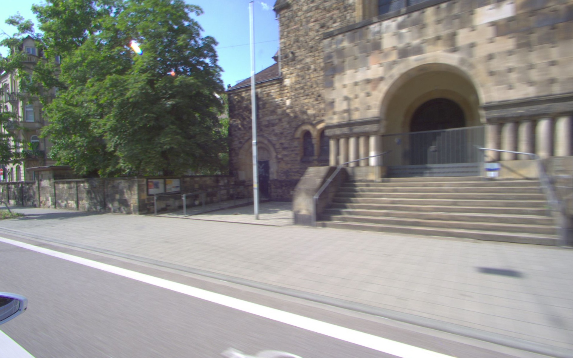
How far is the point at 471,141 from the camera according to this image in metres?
11.5

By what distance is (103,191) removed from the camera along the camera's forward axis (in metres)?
15.2

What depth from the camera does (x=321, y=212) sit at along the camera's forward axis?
9461 mm

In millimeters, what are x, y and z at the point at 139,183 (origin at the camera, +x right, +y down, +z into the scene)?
(-6831, -27, 13550)

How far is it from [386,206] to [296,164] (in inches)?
326

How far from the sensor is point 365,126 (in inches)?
422

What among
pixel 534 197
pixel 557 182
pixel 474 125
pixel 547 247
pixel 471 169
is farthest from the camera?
pixel 474 125

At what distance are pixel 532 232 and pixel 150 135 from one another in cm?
1378

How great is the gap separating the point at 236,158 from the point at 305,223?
10.8 meters

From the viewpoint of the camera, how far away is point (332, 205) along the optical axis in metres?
9.76

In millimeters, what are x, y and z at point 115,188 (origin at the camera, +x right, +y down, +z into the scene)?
(-8557, 201, 14658)

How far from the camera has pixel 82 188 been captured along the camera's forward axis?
653 inches

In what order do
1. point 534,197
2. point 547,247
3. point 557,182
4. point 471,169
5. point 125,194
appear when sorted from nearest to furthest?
point 547,247, point 557,182, point 534,197, point 471,169, point 125,194

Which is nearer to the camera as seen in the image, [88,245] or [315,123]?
[88,245]

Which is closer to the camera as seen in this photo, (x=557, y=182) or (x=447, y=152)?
(x=557, y=182)

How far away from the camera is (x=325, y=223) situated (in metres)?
8.84

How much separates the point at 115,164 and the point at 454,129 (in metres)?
14.5

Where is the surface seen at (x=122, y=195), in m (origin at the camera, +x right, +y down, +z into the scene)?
(-8.02, 0.50, 14.33)

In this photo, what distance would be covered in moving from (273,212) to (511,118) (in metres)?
8.72

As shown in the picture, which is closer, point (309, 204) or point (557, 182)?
point (557, 182)

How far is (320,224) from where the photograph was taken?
895cm

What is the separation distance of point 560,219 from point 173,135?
12865mm

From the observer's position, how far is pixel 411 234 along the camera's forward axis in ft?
24.7
